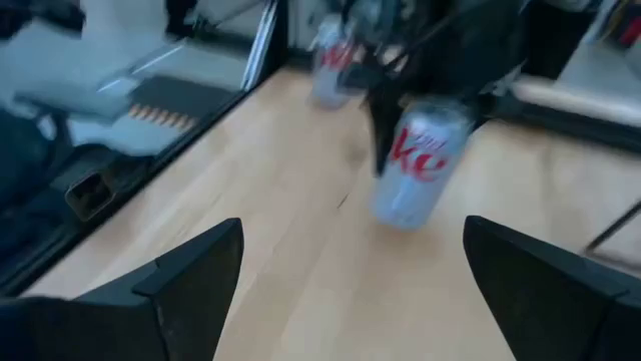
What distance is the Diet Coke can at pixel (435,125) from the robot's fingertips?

199 millimetres

